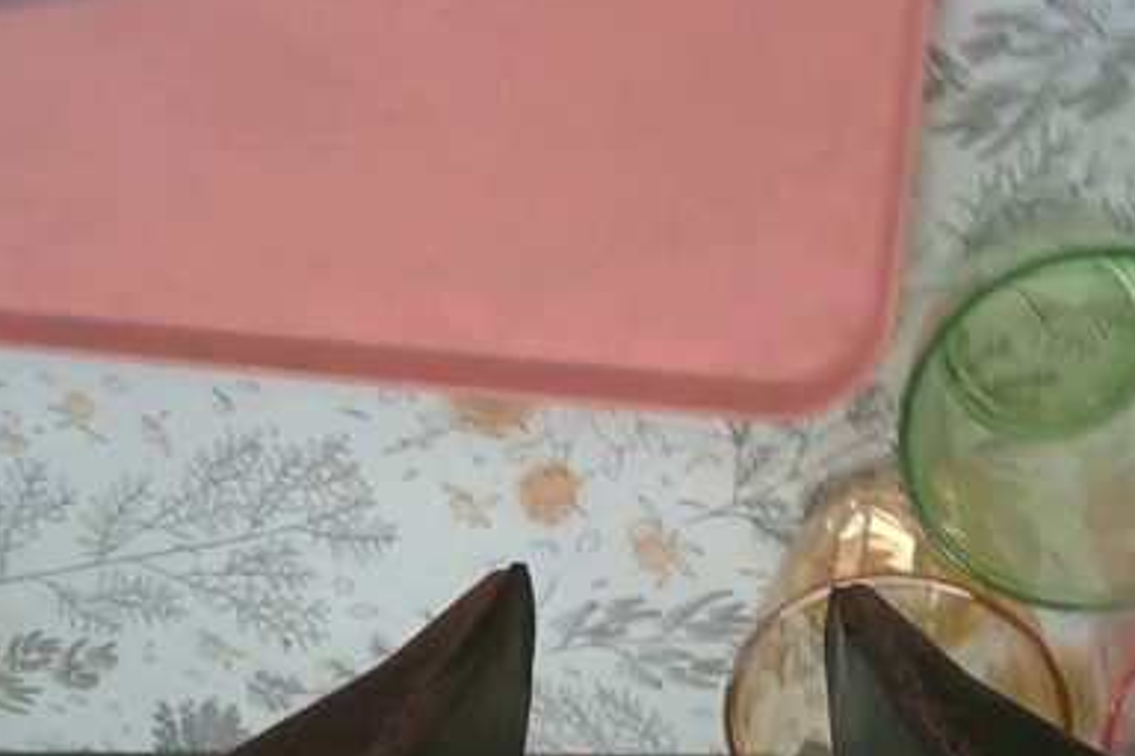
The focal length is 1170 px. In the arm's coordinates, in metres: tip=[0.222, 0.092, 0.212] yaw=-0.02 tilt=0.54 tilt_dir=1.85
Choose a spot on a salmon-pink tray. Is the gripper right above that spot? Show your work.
Salmon-pink tray: pixel (498, 66)
Where the gripper would land: (811, 283)
Error right in the picture ≈ -0.089 m
Error up in the picture ≈ 0.059 m
Picture right, in the arm's axes = (cos(yaw), sin(yaw)) = (cos(-0.02), sin(-0.02)) = (1.000, -0.020)
Picture up, in the arm's axes = (-sin(yaw), cos(yaw)) = (0.020, 1.000)
Move = error right · picture right + error up · picture up = -0.089 · (1.000, -0.020) + 0.059 · (0.020, 1.000) = (-0.088, 0.061) m
New position = tip + move = (0.222, 0.092) + (-0.088, 0.061) = (0.134, 0.153) m
Distance to move = √((-0.088)² + 0.061²) = 0.107 m
Lined up (within 0.02 m)? 0.107 ≥ 0.02, so no
